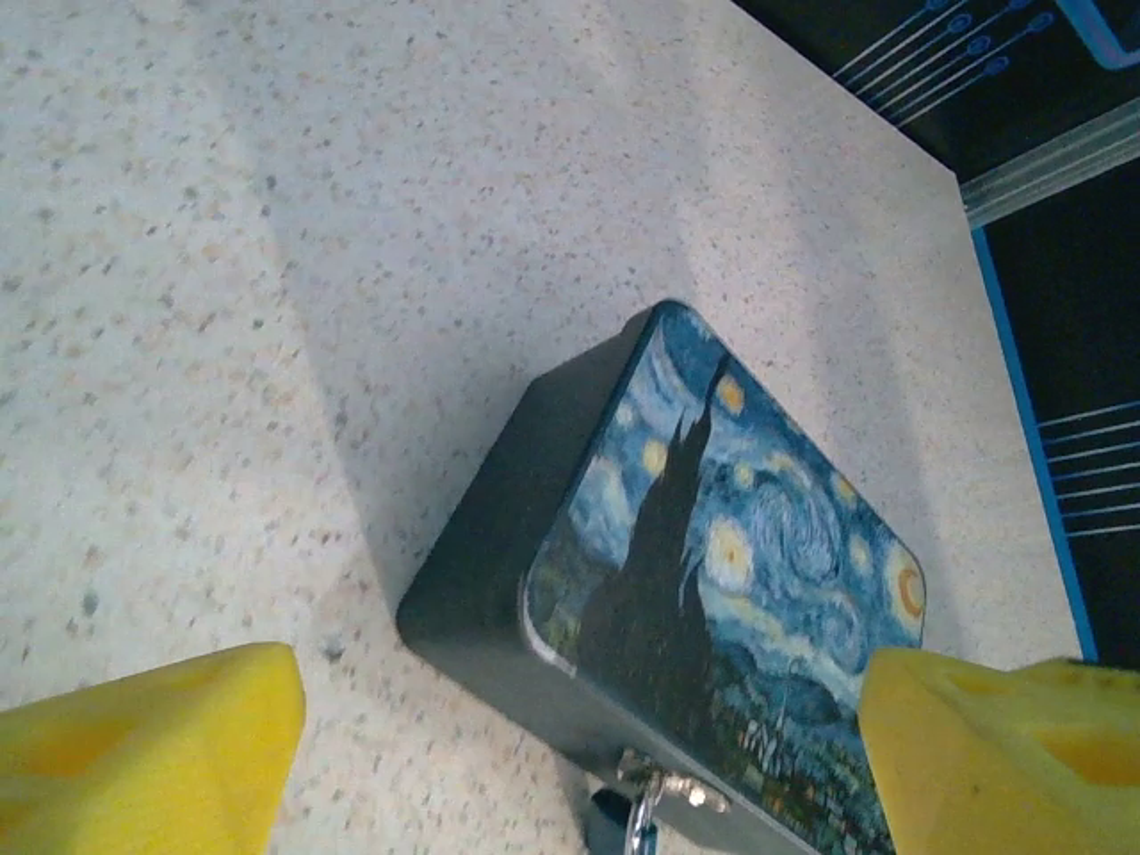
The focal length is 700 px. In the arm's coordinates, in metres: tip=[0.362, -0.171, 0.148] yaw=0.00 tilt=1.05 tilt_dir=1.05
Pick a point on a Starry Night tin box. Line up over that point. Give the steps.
Starry Night tin box: pixel (654, 578)
Spot straight below the gripper: (262, 689)
Offset right in the picture ≈ 0.077 m
Offset up in the picture ≈ 0.030 m
Picture right, in the arm's axes = (cos(yaw), sin(yaw)) = (cos(0.00), sin(0.00)) = (1.000, 0.000)
Picture up, in the arm's axes = (-sin(yaw), cos(yaw)) = (0.000, 1.000)
Move = offset right × picture right + offset up × picture up = 0.077 × (1.000, 0.000) + 0.030 × (0.000, 1.000) = (0.077, 0.030) m
Goal = tip + move = (0.362, -0.171) + (0.077, 0.030) = (0.439, -0.141) m
Length of the move = √(0.077² + 0.030²) = 0.083 m
Lined up before moving (within 0.02 m)? 0.083 ≥ 0.02, so no
